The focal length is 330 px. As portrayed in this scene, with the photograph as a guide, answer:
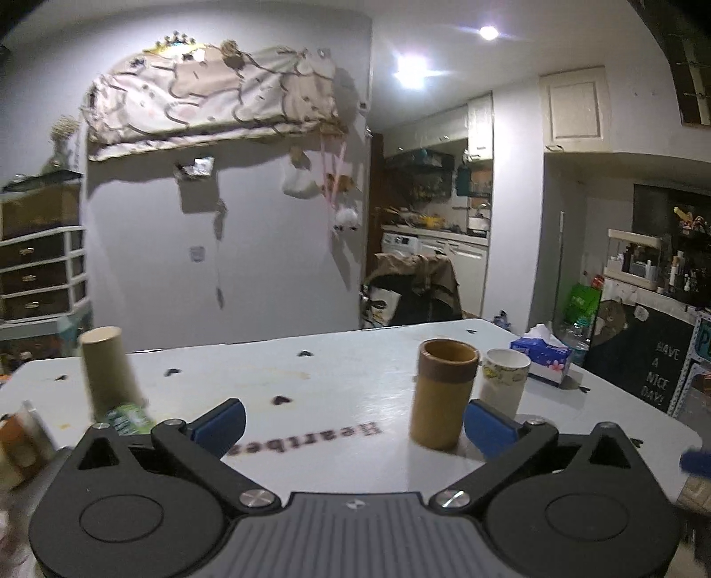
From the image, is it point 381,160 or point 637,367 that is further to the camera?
point 381,160

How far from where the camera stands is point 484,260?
6.709ft

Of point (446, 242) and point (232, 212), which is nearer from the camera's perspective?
point (232, 212)

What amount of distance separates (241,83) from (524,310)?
180.6 cm

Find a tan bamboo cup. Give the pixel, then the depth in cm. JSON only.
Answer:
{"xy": [443, 391], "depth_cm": 34.6}

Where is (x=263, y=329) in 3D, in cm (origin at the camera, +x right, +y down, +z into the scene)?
(-35.5, 1.6, 126.6)

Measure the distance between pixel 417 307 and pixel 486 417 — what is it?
133.1cm

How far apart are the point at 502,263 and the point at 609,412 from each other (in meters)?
1.644

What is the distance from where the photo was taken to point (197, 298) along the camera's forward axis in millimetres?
1134

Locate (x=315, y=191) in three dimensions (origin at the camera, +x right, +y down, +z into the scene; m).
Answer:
(-0.146, -0.499, 1.170)

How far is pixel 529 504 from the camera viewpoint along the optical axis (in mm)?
54

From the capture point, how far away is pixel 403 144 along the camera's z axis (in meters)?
2.853

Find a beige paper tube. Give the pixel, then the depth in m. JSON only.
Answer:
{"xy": [109, 374], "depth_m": 0.296}

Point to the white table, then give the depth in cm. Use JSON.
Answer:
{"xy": [338, 391], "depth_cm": 49.6}

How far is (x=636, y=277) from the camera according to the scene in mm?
1130

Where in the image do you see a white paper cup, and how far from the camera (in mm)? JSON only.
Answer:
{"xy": [505, 378], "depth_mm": 365}

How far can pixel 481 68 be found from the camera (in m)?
1.371

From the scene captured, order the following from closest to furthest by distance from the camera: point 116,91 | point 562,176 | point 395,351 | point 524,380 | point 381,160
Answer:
point 524,380 < point 395,351 < point 116,91 < point 562,176 < point 381,160

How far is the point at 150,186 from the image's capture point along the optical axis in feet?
3.079

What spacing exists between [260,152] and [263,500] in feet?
4.036

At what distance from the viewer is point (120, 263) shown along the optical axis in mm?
979
